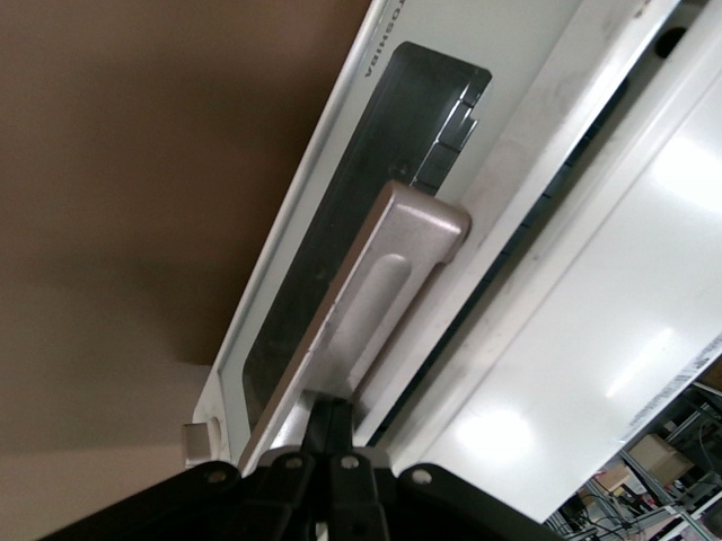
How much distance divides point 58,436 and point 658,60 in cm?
44.6

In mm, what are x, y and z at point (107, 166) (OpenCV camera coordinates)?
(-151, -61, 251)

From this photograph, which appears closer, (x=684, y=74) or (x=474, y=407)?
(x=684, y=74)

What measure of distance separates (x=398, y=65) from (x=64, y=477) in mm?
433

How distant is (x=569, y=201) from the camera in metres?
0.122

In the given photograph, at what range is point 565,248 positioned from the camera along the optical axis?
4.95 inches

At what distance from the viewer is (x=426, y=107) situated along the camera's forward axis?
0.602ft

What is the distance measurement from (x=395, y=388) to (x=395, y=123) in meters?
0.123

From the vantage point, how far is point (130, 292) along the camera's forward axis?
0.304 m

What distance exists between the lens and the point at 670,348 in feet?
0.684

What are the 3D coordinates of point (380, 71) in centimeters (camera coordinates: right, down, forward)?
(0.7, -10.3, 22.2)

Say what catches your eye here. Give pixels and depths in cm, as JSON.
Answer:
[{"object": "long silver bar handle", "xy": [385, 271], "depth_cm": 12.3}, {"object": "oven door", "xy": [328, 213], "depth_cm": 24.0}]

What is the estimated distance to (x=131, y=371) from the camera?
0.343 m

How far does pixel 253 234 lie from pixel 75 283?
0.392 ft

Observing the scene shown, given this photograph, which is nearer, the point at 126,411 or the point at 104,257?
the point at 104,257

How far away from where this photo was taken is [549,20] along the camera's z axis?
0.439 ft

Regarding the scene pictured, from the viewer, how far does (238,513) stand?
81 millimetres

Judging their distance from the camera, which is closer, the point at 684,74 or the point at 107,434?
the point at 684,74
